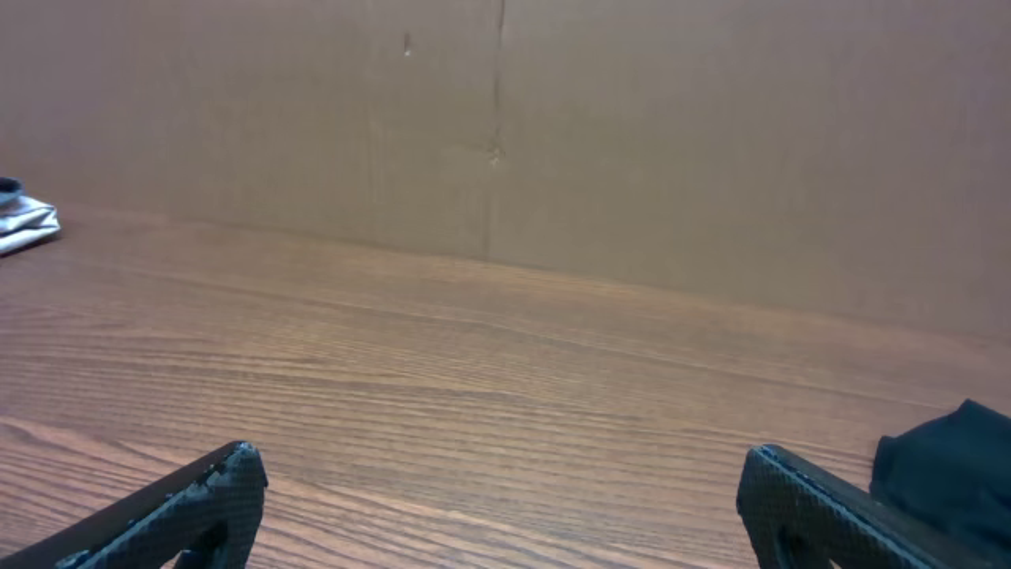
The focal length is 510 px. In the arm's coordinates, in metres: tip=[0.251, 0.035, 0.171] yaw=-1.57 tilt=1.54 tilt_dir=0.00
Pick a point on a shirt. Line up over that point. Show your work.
Shirt: at (948, 459)
Going straight down, the gripper lands: below the picture
Error right in the picture ≈ 0.303 m
Error up in the picture ≈ 0.178 m
Picture right, in the arm's axes = (cos(yaw), sin(yaw)) = (cos(-1.57), sin(-1.57)) = (0.001, -1.000)
Picture up, in the arm's axes = (-sin(yaw), cos(yaw)) = (1.000, 0.001)
Move = error right × picture right + error up × picture up = 0.303 × (0.001, -1.000) + 0.178 × (1.000, 0.001) = (0.178, -0.303) m
Target = tip + move = (0.251, 0.035) + (0.178, -0.303) = (0.429, -0.268) m
Length of the move = √(0.178² + (-0.303)²) = 0.351 m
Lined up before the move (within 0.02 m)? 0.351 ≥ 0.02, so no
